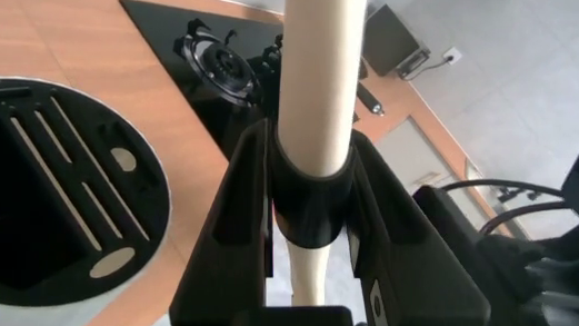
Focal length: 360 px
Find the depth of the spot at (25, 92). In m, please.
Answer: 0.201
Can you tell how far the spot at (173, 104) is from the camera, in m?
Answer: 0.639
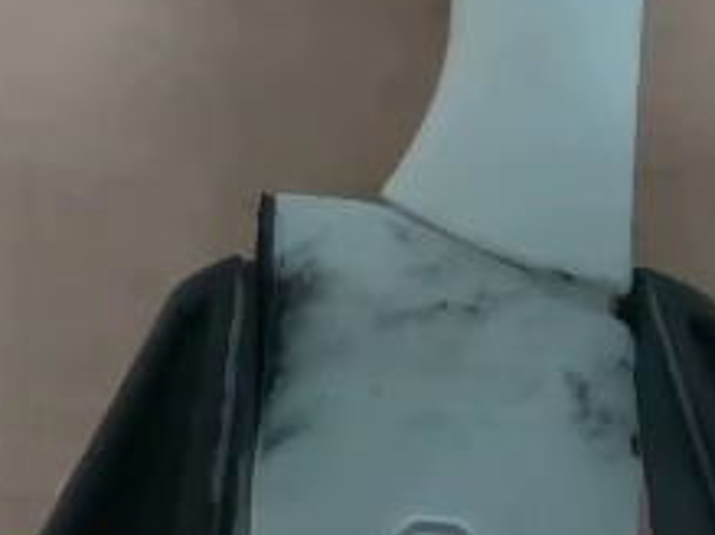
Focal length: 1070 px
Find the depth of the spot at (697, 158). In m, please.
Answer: 0.165
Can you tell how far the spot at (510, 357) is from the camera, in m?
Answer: 0.122
